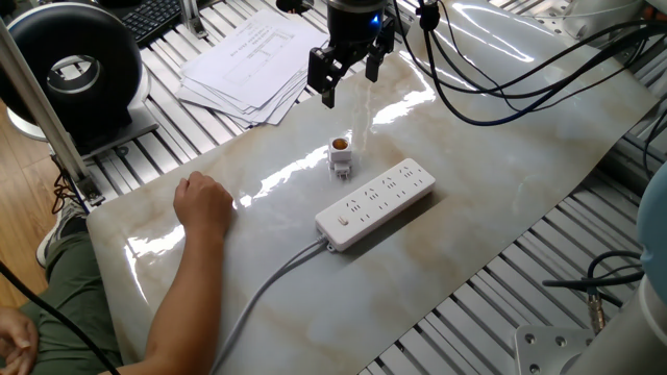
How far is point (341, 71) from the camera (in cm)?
67.5
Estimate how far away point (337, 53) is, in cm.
65.6
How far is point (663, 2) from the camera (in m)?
0.35
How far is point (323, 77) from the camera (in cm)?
66.4
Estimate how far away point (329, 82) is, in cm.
68.2
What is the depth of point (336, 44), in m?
0.65
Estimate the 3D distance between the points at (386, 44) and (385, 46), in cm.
1.0
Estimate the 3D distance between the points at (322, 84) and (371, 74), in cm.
11.9
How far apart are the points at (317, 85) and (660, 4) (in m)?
0.41
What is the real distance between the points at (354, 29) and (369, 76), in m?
0.15
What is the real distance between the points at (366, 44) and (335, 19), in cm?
6.8
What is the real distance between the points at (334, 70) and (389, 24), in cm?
10.5
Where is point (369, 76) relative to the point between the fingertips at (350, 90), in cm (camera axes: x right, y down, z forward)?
3.0, -2.5, 1.6
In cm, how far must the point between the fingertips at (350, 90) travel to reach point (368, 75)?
4.3
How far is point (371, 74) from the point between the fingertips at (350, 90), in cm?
4.3
